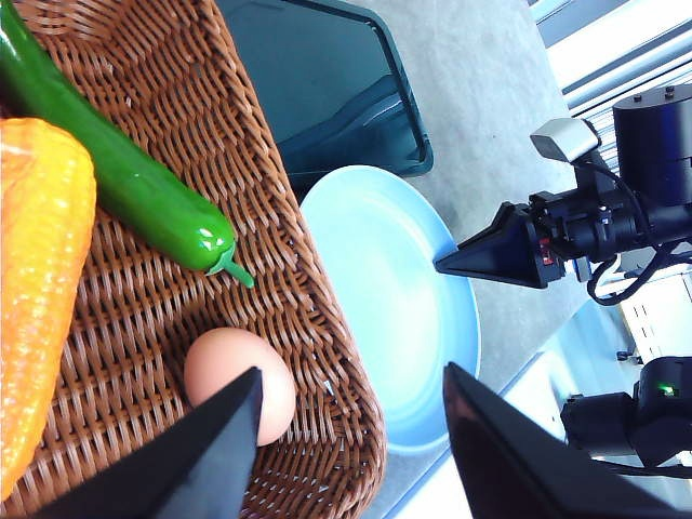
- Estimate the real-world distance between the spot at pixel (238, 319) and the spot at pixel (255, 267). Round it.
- Roughly 3 centimetres.
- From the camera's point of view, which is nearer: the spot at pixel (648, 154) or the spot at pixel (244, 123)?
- It looks like the spot at pixel (244, 123) is nearer.
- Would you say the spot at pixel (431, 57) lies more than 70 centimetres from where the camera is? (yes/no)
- no
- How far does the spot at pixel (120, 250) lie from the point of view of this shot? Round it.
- I'd estimate 24 centimetres.
